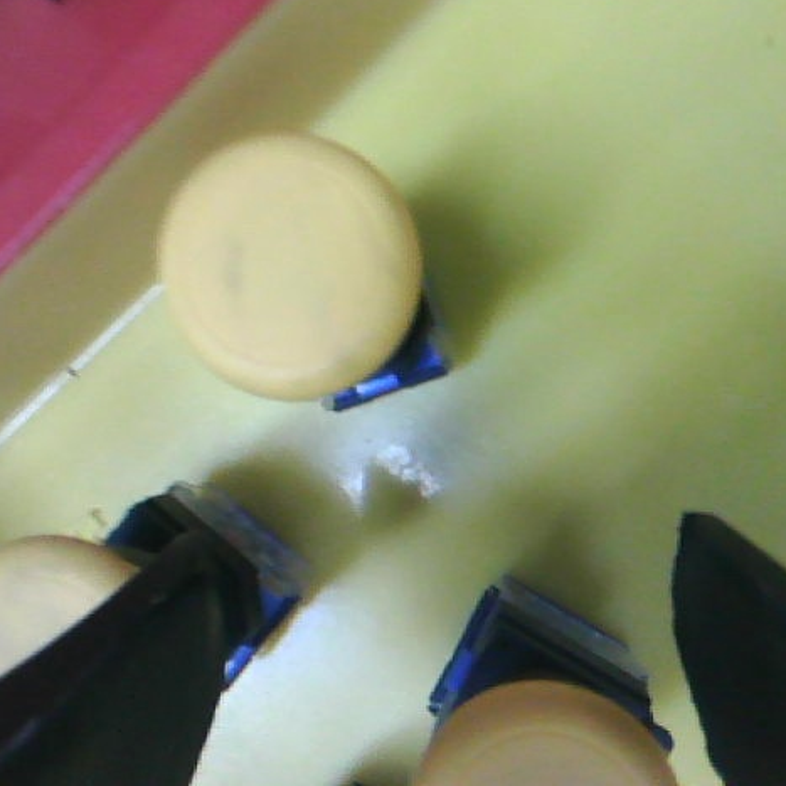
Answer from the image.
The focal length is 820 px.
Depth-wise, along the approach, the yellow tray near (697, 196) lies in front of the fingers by 9.3cm.
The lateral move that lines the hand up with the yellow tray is 5.8cm to the right.
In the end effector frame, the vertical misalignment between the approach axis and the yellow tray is 4.0cm up.
